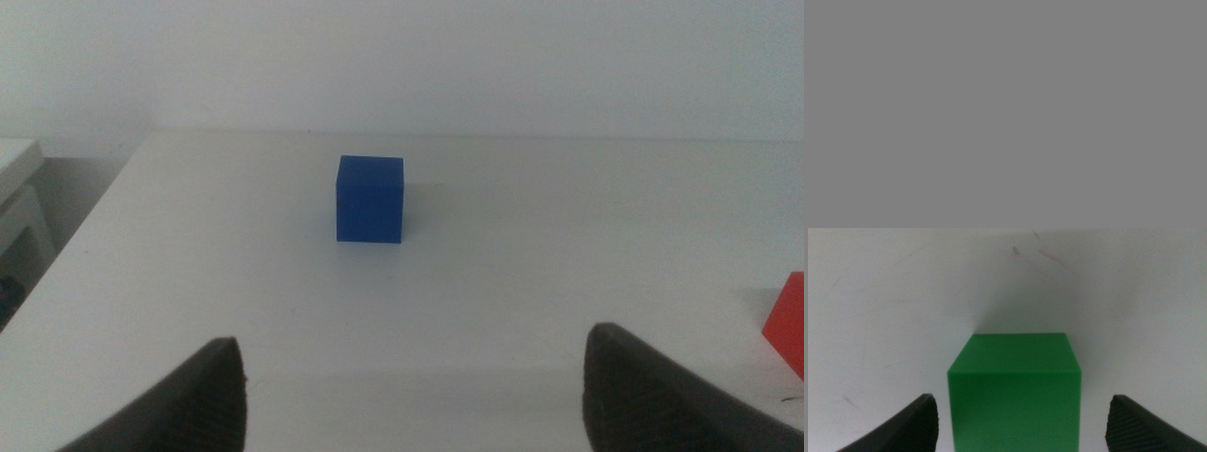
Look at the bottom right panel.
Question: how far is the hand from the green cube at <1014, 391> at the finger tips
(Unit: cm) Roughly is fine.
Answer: roughly 1 cm

